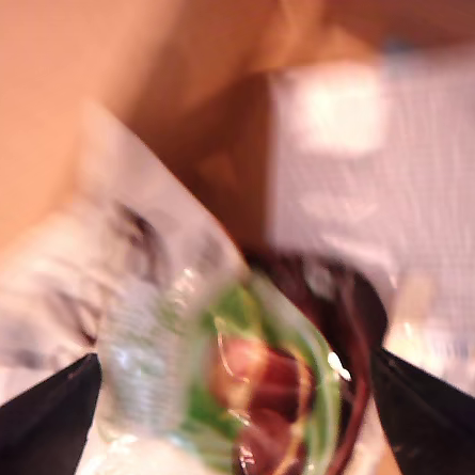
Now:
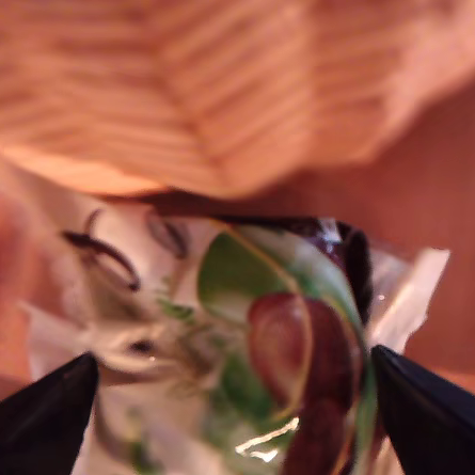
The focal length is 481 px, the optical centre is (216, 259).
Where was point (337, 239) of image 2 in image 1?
moved
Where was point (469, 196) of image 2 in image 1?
out of view
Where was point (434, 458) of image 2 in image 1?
on the gripper
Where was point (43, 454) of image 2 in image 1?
on the gripper
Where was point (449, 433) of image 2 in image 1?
on the gripper
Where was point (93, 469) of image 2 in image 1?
out of view
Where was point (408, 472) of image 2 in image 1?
on the gripper
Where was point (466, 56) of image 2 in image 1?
out of view
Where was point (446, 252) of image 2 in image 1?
out of view
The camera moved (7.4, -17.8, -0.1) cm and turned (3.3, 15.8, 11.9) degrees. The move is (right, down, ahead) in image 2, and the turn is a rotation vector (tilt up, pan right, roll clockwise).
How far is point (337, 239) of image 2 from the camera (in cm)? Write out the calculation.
In image 1: it moved, so can't triangulate
Depth by eye ~ 12.0 cm
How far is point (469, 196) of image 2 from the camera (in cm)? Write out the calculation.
In image 1: out of view, so can't triangulate
Depth by eye ~ 13.6 cm
